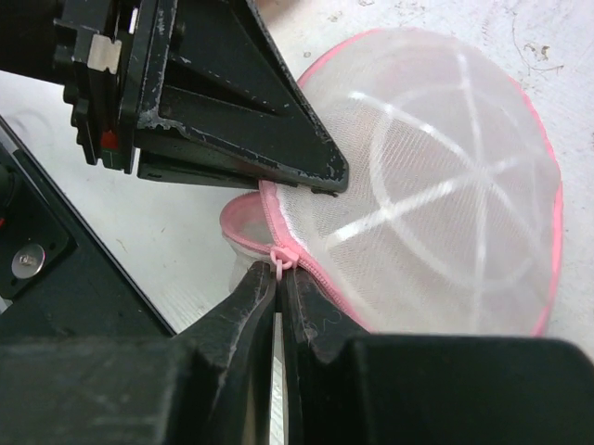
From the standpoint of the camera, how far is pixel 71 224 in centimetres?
33.4

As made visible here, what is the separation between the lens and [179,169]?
0.152m

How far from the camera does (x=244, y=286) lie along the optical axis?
4.45 inches

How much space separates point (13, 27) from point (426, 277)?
0.526ft

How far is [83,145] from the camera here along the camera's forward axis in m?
0.134

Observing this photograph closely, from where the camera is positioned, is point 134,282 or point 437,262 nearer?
point 437,262

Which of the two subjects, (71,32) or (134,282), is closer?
(71,32)

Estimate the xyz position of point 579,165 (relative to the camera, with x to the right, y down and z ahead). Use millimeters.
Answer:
(195, -40, 281)

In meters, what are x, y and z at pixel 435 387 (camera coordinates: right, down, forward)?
(0.011, 0.013, 0.031)

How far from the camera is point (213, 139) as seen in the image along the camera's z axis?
125 mm

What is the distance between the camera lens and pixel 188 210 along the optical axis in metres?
0.322

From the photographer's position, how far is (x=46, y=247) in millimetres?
324

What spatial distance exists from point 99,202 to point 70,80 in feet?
0.818

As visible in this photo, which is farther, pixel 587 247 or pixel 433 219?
pixel 587 247

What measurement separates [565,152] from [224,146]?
26.6 cm

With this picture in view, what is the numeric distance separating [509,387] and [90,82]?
0.112m

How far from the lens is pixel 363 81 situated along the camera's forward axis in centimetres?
17.2

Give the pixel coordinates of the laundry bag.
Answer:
[443,184]
